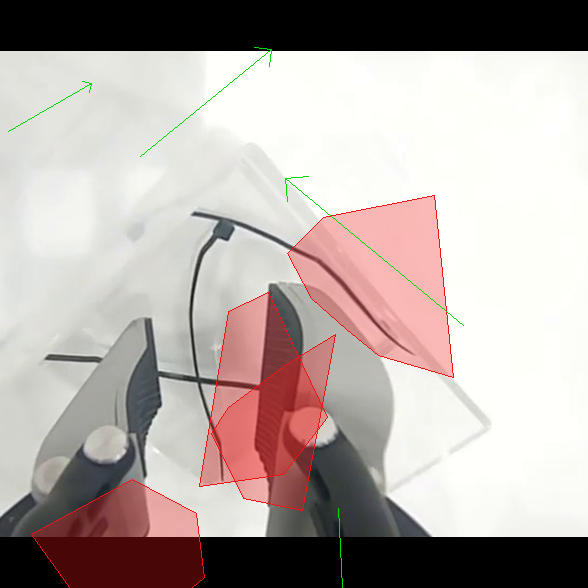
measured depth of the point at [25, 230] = 12.1cm
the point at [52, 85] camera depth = 10.9cm
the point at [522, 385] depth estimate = 18.9cm
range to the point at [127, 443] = 8.5cm
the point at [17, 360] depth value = 13.5cm
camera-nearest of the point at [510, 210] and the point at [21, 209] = the point at [21, 209]
